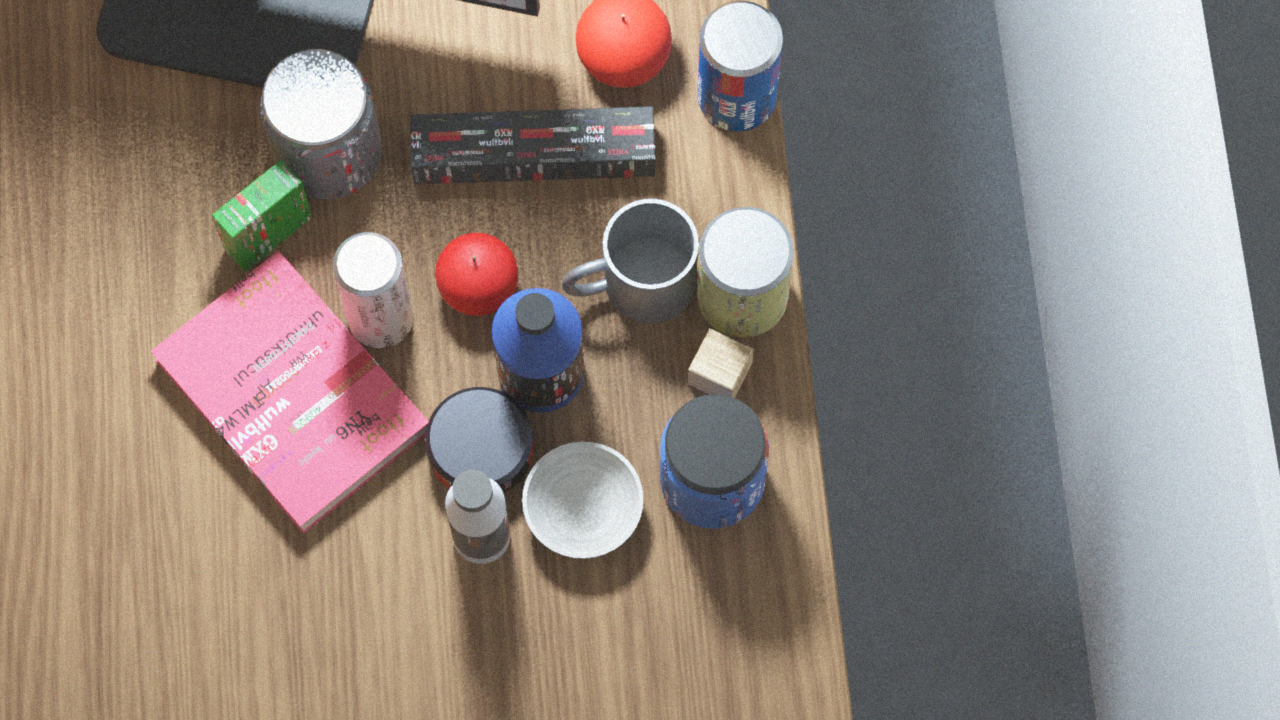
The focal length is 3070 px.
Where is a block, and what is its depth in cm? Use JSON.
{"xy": [720, 365], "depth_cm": 243.7}
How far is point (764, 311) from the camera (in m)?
2.429
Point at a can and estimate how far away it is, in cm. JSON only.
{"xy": [480, 437], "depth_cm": 242.3}
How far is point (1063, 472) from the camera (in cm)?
316.4
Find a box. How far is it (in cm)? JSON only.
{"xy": [262, 215], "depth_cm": 243.7}
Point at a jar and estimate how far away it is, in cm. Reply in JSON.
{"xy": [322, 122], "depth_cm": 241.9}
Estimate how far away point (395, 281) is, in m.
2.363
